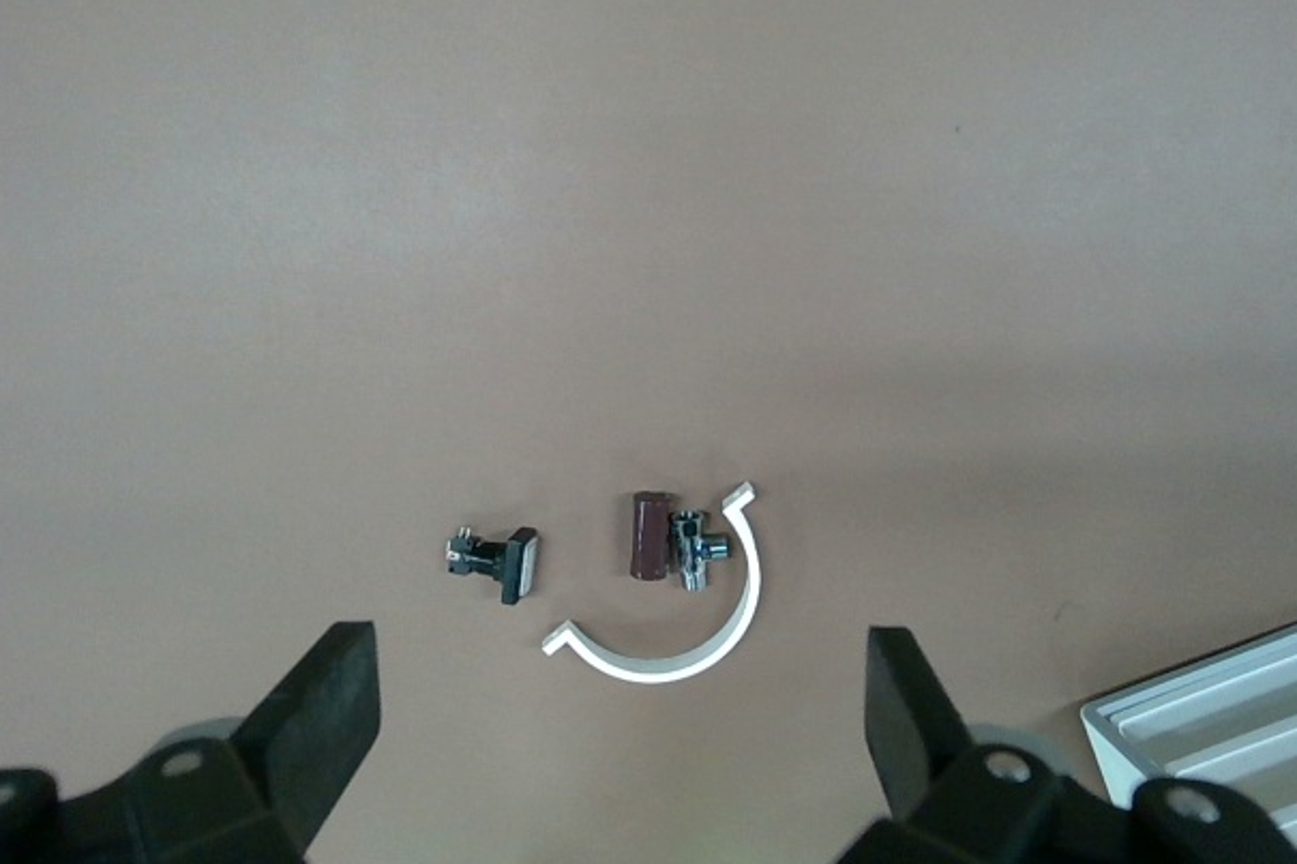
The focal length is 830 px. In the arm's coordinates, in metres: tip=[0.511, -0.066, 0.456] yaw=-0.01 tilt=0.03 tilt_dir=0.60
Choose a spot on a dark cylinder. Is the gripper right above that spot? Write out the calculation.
Dark cylinder: at (650, 504)
Where the gripper would land: (646, 398)
Error right in the image ≈ 0.002 m
Error up in the image ≈ -0.076 m
Image right, in the arm's axes = (cos(yaw), sin(yaw)) = (cos(-0.01), sin(-0.01)) = (1.000, -0.010)
Image up, in the arm's axes = (-sin(yaw), cos(yaw)) = (0.010, 1.000)
Move = error right × image right + error up × image up = 0.002 × (1.000, -0.010) + (-0.076) × (0.010, 1.000) = (0.001, -0.076) m
Goal = tip + move = (0.511, -0.066) + (0.001, -0.076) = (0.512, -0.142) m
Distance to move = √(0.001² + (-0.076)²) = 0.076 m
Lined up (within 0.02 m)? 0.076 ≥ 0.02, so no
